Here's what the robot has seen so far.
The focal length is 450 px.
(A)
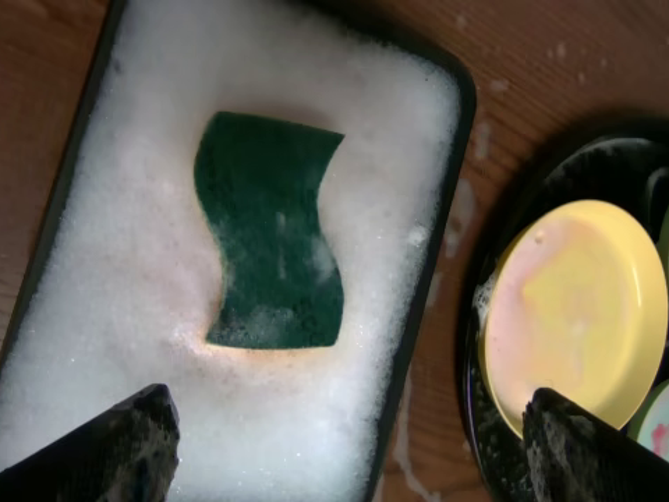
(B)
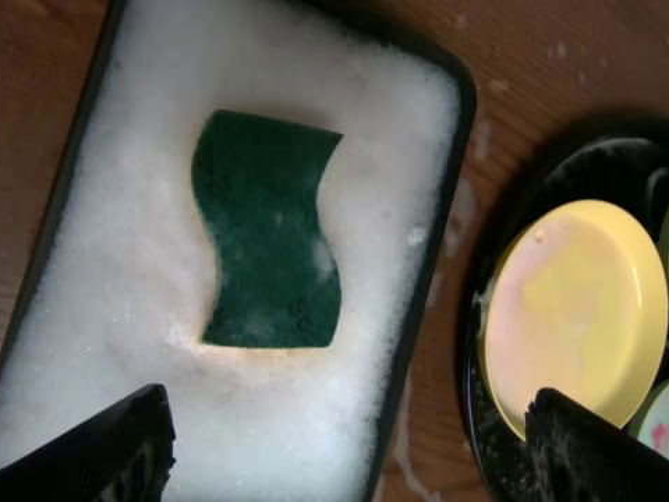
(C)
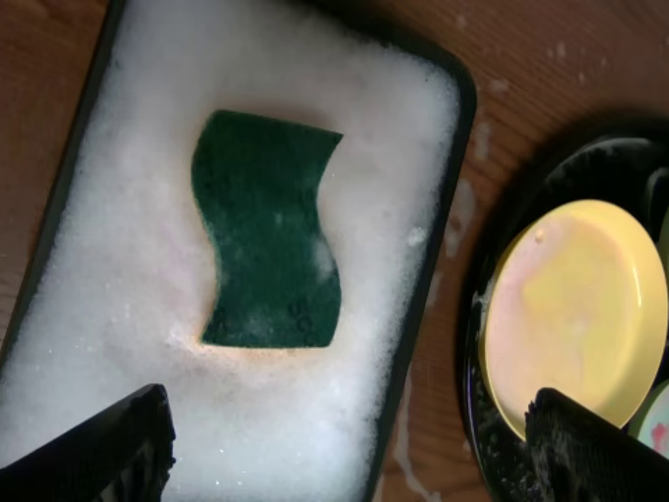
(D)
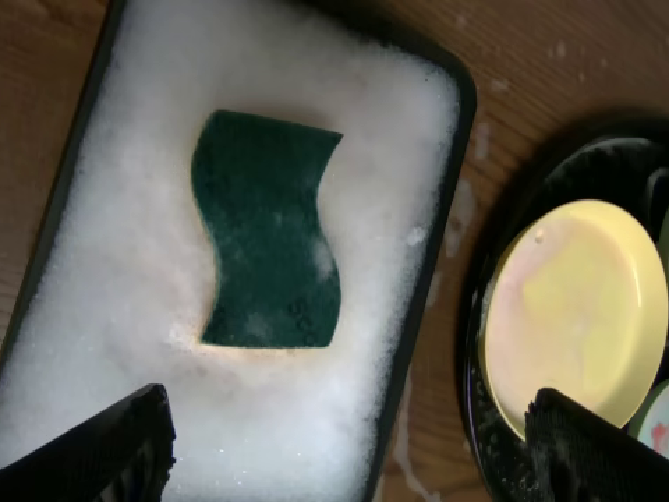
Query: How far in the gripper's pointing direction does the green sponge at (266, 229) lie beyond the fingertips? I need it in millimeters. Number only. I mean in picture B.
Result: 134
